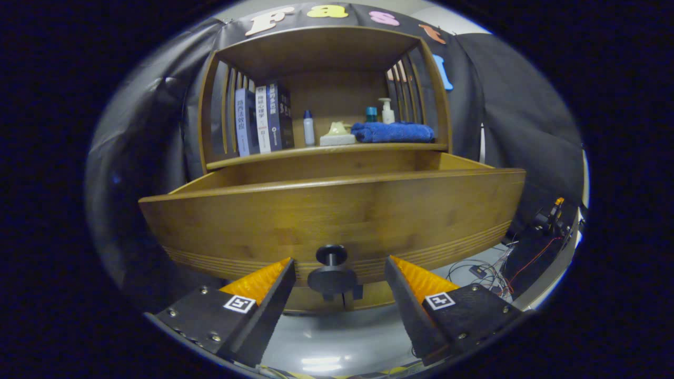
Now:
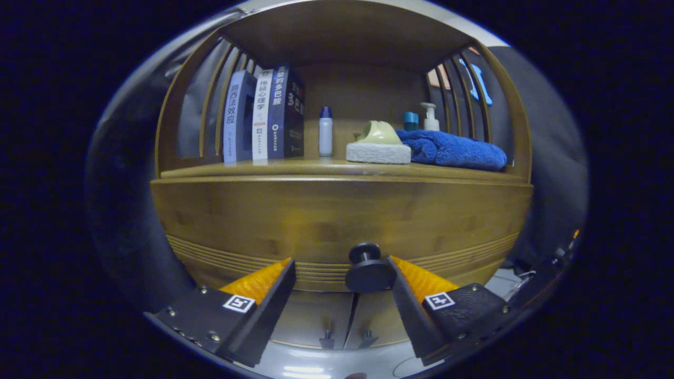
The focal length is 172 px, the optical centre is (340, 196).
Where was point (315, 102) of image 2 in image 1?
[299, 106]
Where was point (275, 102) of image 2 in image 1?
[271, 112]
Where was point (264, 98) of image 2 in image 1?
[263, 109]
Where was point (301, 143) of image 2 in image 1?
[292, 137]
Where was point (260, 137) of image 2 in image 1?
[264, 137]
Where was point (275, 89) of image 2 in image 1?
[270, 102]
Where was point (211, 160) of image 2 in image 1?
[232, 155]
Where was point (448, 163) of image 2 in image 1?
[381, 141]
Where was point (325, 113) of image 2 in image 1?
[307, 115]
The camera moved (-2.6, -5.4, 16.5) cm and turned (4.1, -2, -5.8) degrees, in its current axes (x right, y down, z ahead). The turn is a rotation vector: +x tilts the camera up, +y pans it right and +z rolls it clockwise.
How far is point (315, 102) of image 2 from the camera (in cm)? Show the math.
Same point in image 1: (299, 106)
Lens distortion: too large to triangulate
Depth ~ 43.0 cm
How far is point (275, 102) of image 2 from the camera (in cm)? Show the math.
Same point in image 1: (271, 112)
Lens distortion: too large to triangulate
Depth ~ 28.2 cm
